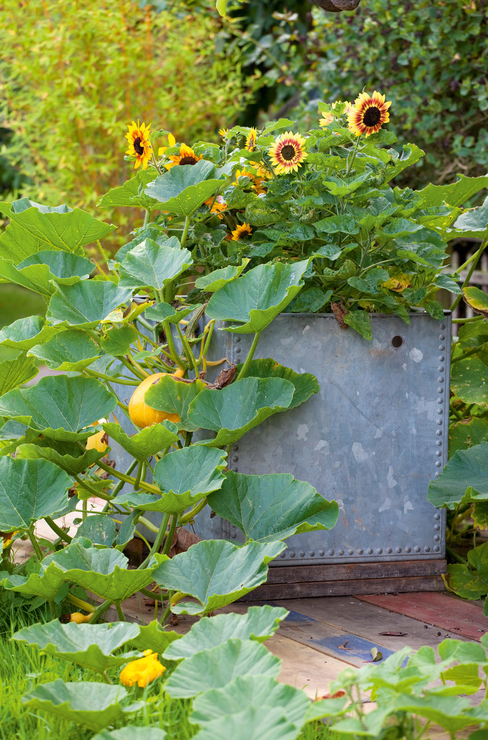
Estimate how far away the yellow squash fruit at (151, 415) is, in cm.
442.5
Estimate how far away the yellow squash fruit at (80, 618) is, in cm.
415.0
